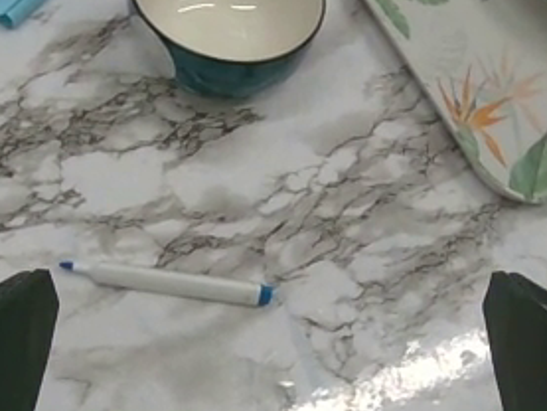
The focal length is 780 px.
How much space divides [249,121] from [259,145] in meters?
0.02

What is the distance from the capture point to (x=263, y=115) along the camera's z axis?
0.48 metres

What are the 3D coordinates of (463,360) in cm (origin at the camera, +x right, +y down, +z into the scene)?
(10.7, 8.7, 43.1)

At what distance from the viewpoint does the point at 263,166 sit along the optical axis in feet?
1.53

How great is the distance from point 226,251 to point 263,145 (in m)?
0.08

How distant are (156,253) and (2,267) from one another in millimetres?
80

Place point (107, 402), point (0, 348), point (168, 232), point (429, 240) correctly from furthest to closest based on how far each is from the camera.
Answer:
point (429, 240), point (168, 232), point (107, 402), point (0, 348)

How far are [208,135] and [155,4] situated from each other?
0.08 meters

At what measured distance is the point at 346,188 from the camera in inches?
18.51

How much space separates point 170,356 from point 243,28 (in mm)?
209

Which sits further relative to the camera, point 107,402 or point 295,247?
point 295,247

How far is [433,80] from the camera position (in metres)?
0.52

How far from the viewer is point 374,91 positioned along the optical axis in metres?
0.51

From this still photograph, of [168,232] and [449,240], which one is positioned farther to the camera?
[449,240]

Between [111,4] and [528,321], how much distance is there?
430 millimetres

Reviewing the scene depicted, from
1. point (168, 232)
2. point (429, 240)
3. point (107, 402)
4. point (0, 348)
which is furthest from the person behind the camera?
point (429, 240)

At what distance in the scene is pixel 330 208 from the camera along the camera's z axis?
462 millimetres

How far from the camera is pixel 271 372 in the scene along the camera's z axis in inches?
16.02

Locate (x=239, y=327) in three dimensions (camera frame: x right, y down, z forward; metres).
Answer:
(-0.018, 0.065, 0.416)

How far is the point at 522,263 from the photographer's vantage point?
0.47 meters

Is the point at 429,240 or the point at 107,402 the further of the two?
the point at 429,240

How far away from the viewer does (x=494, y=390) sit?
1.400 ft

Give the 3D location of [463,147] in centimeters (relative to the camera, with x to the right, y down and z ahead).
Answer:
(12.2, -3.7, 49.1)
